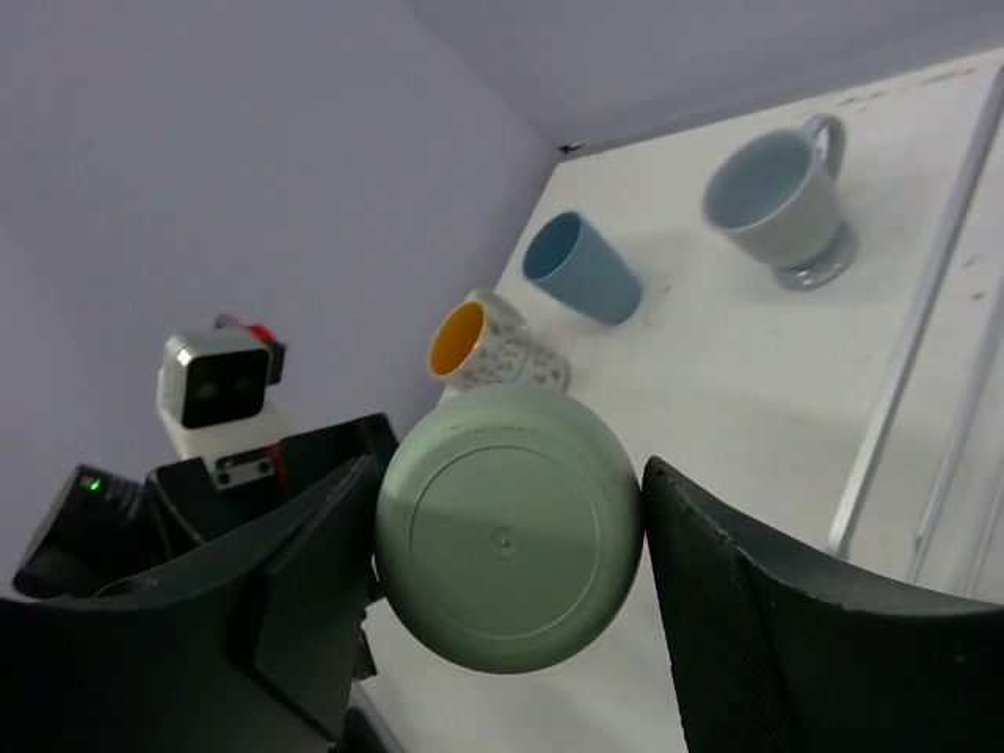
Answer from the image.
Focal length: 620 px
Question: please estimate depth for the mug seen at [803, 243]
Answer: ~42.7 cm

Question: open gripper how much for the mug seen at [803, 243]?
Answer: ~8.8 cm

